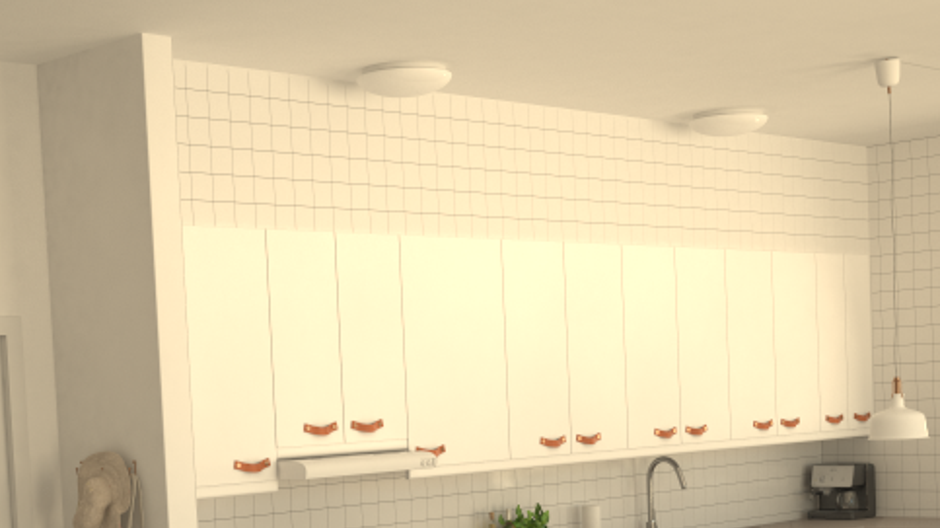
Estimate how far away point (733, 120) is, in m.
7.748
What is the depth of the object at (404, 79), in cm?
636.9
